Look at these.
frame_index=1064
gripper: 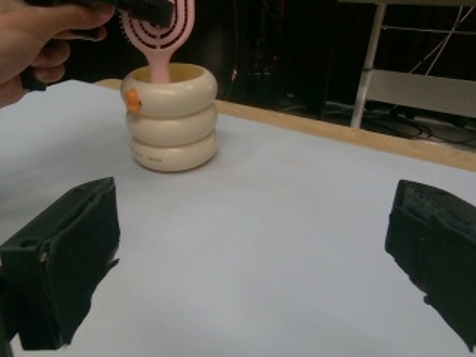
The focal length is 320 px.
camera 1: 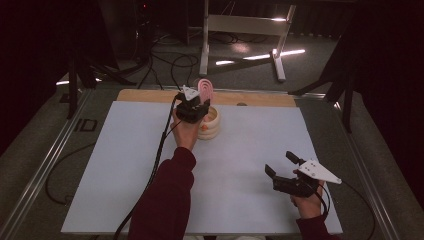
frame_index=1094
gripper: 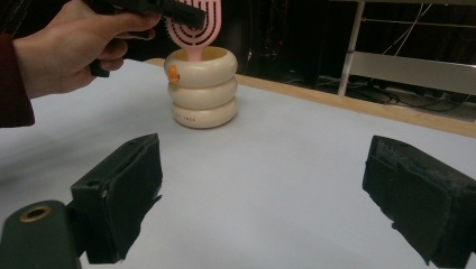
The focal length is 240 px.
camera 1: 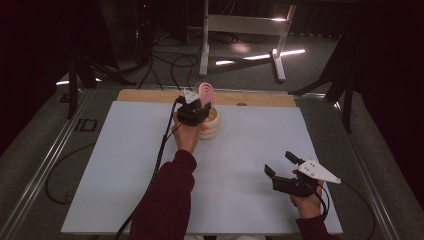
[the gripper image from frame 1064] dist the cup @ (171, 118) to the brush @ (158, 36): 8.0 cm
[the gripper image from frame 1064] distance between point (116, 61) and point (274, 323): 113.6 cm
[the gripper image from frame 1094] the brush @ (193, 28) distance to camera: 30.5 cm
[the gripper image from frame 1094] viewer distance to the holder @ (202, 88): 32.5 cm
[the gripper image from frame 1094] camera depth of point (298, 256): 19.7 cm
